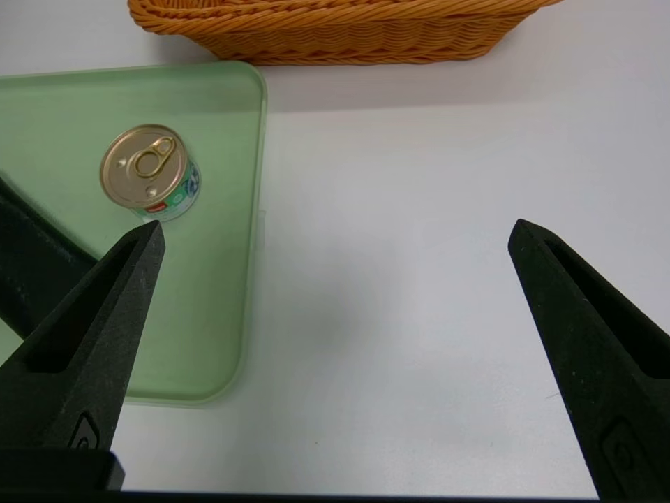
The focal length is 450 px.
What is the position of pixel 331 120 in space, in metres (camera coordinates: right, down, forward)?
(-0.004, -0.102, 0.355)

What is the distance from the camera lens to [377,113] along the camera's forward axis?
354mm

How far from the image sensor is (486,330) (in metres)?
0.297

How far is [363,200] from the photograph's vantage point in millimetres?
331

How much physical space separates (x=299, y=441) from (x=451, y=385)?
10.1 cm

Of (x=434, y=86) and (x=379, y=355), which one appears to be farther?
(x=434, y=86)

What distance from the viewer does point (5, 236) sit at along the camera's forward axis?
30.1 centimetres

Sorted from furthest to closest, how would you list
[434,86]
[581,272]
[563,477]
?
[434,86], [563,477], [581,272]

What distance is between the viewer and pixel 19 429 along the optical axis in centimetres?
5.9

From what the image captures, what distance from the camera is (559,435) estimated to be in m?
0.275

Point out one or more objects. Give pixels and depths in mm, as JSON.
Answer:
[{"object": "can", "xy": [147, 171], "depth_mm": 313}]

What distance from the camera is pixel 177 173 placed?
1.013ft

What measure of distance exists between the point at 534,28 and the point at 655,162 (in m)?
0.136

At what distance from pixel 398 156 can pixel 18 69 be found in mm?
362

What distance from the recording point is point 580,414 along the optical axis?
0.287 feet

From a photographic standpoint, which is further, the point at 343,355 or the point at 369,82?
the point at 369,82

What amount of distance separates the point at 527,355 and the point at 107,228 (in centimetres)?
31.1

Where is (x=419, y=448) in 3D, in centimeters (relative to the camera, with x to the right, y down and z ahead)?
(5.0, 11.9, 27.7)
